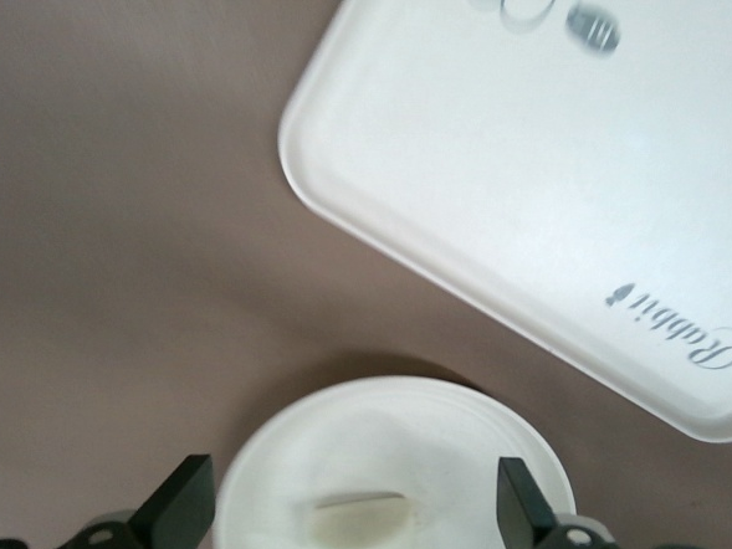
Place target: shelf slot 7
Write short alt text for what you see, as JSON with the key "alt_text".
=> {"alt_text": "A white tray with grey printed designs and a round white dish holding a pale object, seen from above with two dark gripper fingers at the bottom edge."}
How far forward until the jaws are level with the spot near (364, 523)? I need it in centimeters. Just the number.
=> 10.7
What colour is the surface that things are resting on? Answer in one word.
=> Brown
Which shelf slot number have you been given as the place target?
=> The place target is shelf slot 7.
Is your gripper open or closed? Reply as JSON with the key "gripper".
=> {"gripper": "open"}
